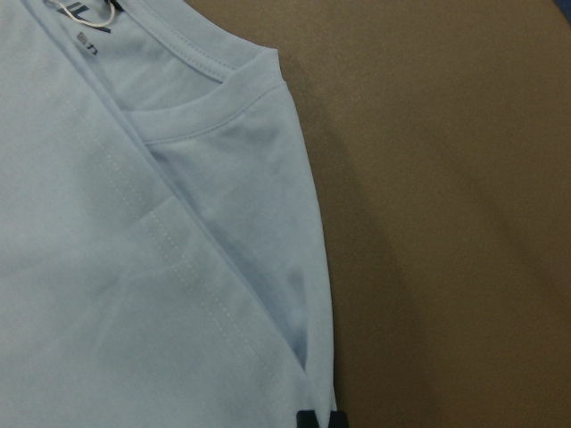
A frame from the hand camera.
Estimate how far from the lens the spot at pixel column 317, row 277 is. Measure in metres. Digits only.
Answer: 0.179
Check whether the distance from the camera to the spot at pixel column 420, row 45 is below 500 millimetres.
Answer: Yep
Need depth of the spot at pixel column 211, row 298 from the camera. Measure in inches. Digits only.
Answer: 7.2
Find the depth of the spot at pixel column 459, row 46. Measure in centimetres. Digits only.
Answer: 19.1
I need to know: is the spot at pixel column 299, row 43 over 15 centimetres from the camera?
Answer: Yep
